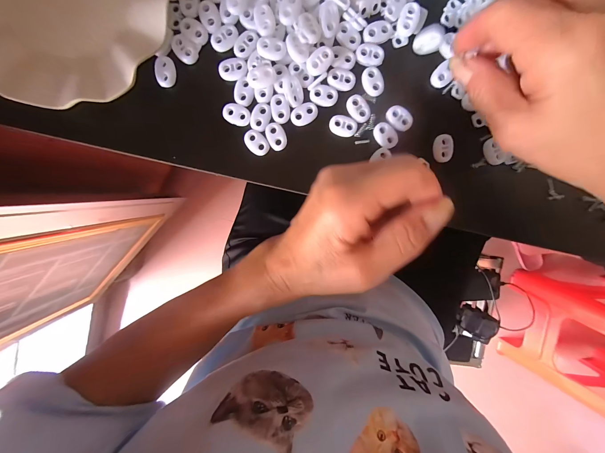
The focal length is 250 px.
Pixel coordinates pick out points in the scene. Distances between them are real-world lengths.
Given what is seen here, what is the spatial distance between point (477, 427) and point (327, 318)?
0.467 feet

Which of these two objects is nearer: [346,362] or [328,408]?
[328,408]

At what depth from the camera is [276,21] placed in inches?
7.81

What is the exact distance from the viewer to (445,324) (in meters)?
0.419

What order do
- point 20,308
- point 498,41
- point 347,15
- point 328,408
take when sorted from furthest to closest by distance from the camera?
1. point 20,308
2. point 347,15
3. point 328,408
4. point 498,41

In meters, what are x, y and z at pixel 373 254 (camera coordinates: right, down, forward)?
(0.038, 0.015, 0.138)

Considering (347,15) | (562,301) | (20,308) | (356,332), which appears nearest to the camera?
(347,15)

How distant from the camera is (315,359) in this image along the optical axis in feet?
0.659

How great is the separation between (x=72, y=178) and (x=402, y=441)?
2.342ft

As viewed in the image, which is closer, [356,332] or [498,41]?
[498,41]

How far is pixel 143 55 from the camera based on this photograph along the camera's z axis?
0.189 metres

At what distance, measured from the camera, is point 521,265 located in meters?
1.023

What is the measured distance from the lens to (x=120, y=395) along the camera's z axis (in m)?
0.220

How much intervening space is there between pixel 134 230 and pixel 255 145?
0.685 m

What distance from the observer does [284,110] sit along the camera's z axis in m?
0.209

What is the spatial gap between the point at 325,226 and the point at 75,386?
0.773ft

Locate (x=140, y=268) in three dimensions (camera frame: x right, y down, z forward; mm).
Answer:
(-675, 176, 1064)

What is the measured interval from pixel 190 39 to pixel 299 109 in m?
0.102

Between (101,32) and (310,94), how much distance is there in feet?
0.585

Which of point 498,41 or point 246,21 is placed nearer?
point 498,41

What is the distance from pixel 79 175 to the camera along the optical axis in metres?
0.556

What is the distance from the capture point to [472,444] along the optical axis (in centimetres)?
17.1

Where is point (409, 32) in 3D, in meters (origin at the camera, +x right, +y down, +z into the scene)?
(0.084, -0.154, 0.201)
